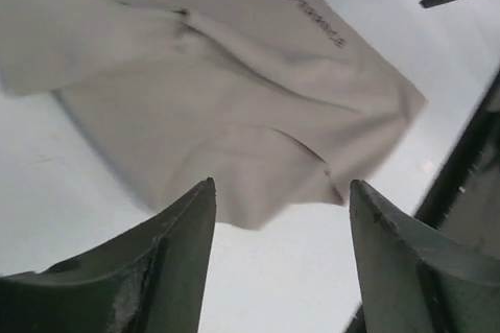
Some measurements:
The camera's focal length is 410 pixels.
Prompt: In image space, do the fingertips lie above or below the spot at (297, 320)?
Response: Above.

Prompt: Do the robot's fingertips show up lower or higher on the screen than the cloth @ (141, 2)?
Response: Lower.

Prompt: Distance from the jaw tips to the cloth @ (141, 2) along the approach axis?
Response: About 13.4 cm.

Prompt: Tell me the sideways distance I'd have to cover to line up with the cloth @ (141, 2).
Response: Left: 8.2 cm.

